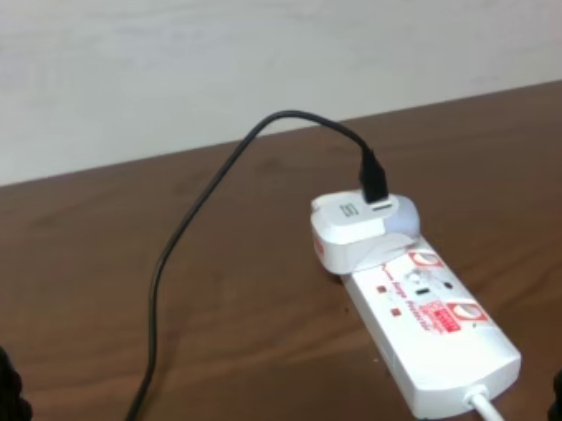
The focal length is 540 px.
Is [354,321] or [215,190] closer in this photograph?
[354,321]

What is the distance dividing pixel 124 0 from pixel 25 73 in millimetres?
127

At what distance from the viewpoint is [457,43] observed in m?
0.623

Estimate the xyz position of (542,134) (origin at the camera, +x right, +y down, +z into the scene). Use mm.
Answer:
(269, -78, 547)

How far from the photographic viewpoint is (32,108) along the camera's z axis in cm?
56.3

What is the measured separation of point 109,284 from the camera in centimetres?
41.6

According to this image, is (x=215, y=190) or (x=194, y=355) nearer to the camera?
(x=194, y=355)

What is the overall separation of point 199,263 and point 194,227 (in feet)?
0.187

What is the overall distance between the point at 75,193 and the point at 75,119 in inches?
3.27

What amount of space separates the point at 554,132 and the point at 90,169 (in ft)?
1.652

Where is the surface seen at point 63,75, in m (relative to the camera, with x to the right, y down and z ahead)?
(-0.226, -0.141, 0.554)

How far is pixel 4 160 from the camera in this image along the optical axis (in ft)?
1.916

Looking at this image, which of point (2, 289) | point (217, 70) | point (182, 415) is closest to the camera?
point (182, 415)

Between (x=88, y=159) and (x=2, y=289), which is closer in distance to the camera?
(x=2, y=289)

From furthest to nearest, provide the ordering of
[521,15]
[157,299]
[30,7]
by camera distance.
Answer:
[521,15] > [30,7] > [157,299]

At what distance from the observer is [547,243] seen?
394 millimetres

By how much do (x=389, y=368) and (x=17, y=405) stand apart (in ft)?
0.817

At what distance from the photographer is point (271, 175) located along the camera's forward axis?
54.1 cm

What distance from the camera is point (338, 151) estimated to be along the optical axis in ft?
1.861

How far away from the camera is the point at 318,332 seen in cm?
34.3

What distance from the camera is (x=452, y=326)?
29.6cm

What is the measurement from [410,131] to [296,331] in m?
0.327

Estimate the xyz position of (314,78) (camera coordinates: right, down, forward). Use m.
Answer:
(0.038, -0.150, 0.610)
